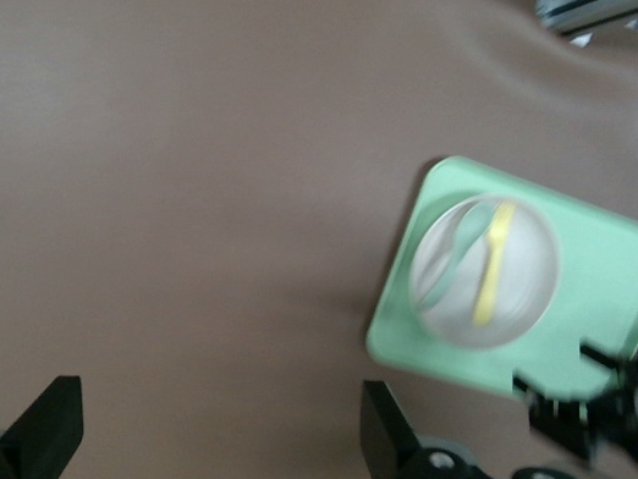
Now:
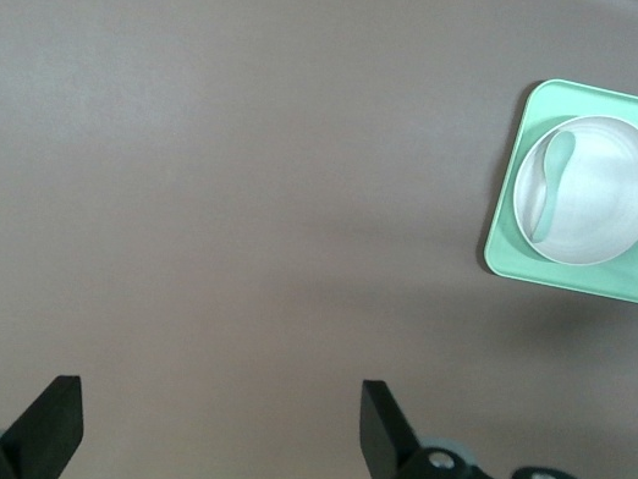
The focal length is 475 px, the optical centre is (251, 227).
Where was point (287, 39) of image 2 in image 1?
[169, 76]
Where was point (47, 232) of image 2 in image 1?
out of view
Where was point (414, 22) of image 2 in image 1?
[314, 77]
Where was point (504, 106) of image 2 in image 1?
[402, 180]
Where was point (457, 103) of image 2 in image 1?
[353, 170]
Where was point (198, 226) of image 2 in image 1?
[44, 280]
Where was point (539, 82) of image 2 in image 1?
[442, 157]
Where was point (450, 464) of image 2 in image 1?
on the gripper
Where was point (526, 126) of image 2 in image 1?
[426, 200]
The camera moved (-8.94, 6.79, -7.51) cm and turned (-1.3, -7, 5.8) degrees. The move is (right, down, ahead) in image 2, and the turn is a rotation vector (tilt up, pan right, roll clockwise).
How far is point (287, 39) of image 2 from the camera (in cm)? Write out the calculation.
Same point in image 1: (169, 76)
Lens distortion: small
With the camera's turn undone = (169, 76) rotated by (1.3, 7, -5.8) degrees = (212, 73)
Disparity in x = 212 - 287 = -75 px
Pixels from centre = 212 - 251 = -39 px
Depth = (focal length · move right - pixels from centre · move ahead) / disparity = (475 · (-8.94) - (-39) · (-7.51)) / (-75) = (-4246.5 - 292.89) / (-75) = -4539.39 / (-75) = 60.5 cm
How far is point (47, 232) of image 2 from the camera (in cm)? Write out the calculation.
Same point in image 1: out of view, so can't triangulate
Depth ≈ 62.4 cm
